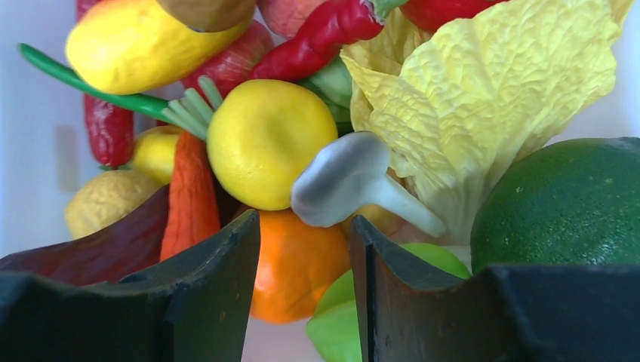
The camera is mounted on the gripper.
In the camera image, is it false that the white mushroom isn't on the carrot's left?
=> no
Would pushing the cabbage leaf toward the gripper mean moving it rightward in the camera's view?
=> no
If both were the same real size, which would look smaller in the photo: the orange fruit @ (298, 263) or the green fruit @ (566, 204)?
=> the orange fruit
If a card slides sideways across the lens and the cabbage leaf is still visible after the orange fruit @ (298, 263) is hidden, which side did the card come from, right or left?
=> left
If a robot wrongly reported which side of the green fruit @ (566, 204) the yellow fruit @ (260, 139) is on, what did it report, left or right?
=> right
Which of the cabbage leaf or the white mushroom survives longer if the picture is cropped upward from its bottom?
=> the cabbage leaf
